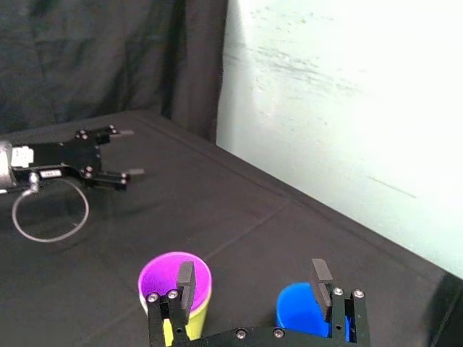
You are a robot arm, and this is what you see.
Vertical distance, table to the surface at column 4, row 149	143 mm
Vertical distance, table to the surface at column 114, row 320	0 mm
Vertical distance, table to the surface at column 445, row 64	235 mm
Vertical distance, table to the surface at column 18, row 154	131 mm
